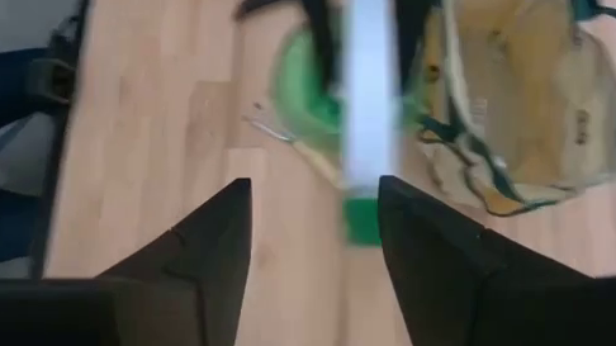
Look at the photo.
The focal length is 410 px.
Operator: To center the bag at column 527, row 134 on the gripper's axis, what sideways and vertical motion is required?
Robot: right by 23.1 cm, down by 9.3 cm
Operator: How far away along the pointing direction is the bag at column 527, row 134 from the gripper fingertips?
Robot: about 27.0 cm
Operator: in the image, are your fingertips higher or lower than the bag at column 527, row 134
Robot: lower
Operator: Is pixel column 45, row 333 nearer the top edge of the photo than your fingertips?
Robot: no
